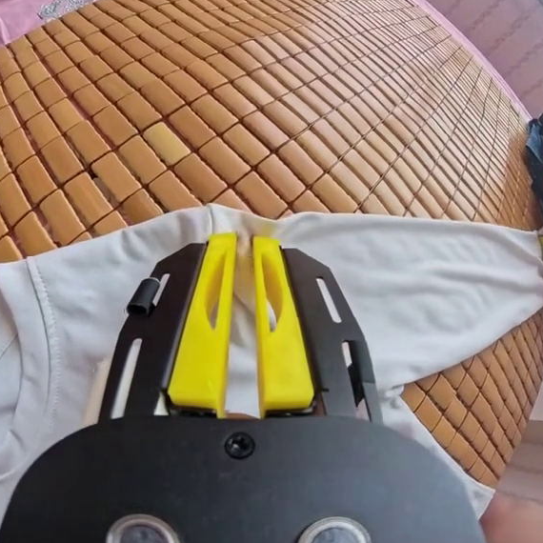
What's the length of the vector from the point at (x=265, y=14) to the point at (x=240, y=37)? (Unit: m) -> 0.096 meters.
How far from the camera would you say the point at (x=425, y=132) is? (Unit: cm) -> 32.3 centimeters.
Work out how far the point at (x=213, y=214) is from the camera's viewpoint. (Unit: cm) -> 19.5 centimeters.
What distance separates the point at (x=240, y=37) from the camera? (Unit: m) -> 0.256 meters.
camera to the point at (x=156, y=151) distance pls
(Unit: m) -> 0.203 meters.
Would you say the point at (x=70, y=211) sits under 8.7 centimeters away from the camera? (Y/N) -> N.
